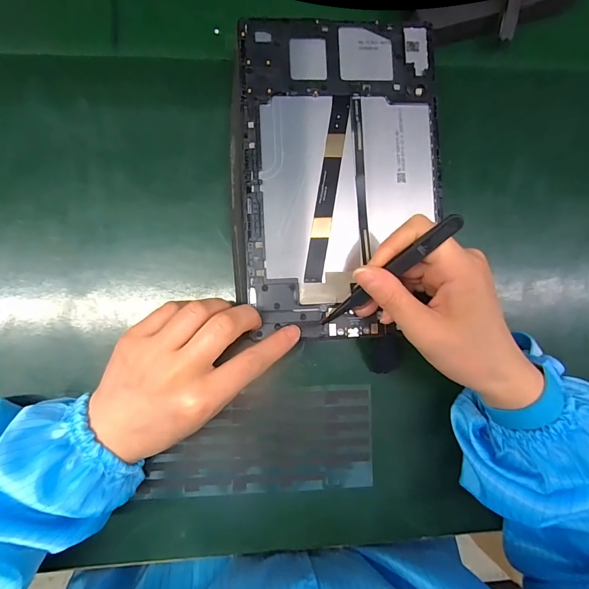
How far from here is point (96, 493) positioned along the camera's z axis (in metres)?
0.22

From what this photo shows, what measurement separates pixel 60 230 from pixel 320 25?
25.7 centimetres

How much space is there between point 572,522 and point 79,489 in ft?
1.01

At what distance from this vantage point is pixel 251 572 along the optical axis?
9.72 inches

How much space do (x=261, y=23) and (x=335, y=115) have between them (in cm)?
8.9

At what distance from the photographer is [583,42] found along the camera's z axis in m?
0.34

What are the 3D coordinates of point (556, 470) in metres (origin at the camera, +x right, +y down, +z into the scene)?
(0.161, 0.109, 0.217)

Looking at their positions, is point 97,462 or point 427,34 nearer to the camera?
point 97,462

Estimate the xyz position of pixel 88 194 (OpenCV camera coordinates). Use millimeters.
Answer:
(-163, -79, 279)

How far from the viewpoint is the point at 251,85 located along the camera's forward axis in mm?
264

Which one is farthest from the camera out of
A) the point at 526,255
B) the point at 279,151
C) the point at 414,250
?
the point at 526,255

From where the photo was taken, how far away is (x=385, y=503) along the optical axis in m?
0.29

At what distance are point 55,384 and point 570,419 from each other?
0.36 metres

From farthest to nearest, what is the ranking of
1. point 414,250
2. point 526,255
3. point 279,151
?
point 526,255
point 279,151
point 414,250

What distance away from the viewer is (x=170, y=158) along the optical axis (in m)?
0.28

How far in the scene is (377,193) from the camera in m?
0.27

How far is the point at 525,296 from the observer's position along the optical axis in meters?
0.30

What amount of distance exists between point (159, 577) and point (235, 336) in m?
0.20

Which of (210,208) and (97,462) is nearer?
(97,462)

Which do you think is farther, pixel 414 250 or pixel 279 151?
pixel 279 151

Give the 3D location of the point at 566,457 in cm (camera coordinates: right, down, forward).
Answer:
(16.7, 10.0, 21.7)

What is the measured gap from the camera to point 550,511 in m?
0.22

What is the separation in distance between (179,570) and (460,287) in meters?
0.29
